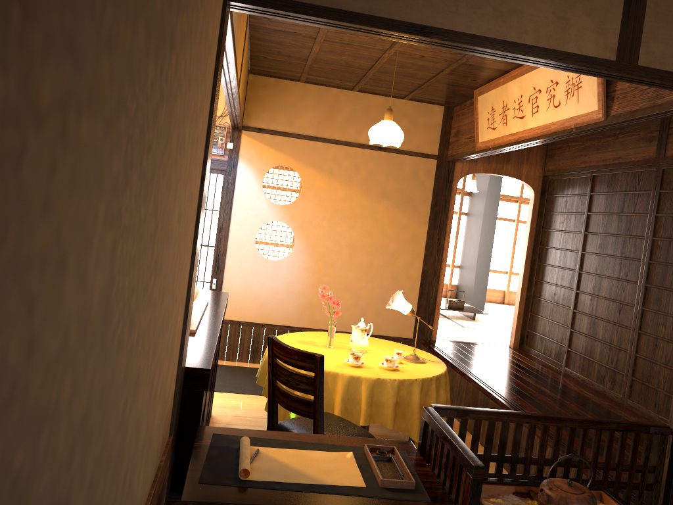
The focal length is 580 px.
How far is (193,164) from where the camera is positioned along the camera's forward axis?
1.87 m

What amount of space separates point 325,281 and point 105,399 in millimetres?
5371

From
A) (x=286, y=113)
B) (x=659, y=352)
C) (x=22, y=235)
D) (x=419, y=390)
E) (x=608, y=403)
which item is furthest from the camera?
(x=286, y=113)

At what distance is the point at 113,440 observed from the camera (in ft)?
3.52

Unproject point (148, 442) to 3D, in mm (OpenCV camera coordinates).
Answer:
(-521, 575, 1618)

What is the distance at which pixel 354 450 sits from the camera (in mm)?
2254

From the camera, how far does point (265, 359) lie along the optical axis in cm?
414

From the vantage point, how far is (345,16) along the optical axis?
233 centimetres

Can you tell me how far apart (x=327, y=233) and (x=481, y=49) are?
13.1ft

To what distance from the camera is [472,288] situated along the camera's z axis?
10222 millimetres

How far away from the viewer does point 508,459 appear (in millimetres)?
2494

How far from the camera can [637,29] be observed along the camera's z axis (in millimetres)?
2518

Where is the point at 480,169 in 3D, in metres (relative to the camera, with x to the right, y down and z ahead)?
(1.61, -0.73, 6.51)

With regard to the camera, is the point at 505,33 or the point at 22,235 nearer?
the point at 22,235

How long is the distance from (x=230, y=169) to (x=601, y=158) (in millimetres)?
3677

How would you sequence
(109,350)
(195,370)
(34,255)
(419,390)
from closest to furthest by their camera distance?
(34,255), (109,350), (195,370), (419,390)

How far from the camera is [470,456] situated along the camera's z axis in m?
1.93

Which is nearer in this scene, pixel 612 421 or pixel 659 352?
pixel 612 421

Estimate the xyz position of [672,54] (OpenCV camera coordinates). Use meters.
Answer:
(1.47, -0.79, 2.55)

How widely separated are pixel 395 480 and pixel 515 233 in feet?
31.6

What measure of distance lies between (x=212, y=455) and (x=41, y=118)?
177 cm

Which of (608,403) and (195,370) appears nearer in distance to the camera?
(195,370)

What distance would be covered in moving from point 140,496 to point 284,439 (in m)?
0.77
